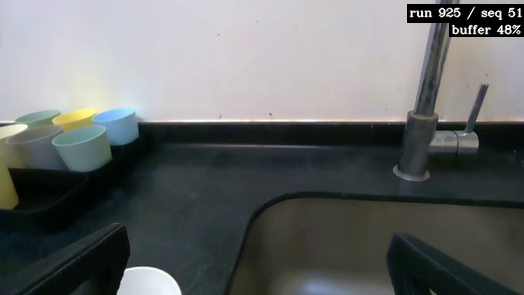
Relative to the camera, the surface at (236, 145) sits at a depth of 53 cm.
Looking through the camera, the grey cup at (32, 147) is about 42 cm away.
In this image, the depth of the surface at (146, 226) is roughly 34 cm.
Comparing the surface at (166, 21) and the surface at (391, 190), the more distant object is the surface at (166, 21).
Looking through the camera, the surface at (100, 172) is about 40 cm away.
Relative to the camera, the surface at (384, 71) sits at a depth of 45 cm.
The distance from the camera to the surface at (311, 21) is 44 cm.
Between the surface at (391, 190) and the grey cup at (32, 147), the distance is 54 cm.
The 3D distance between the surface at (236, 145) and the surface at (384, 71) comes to 29 cm.
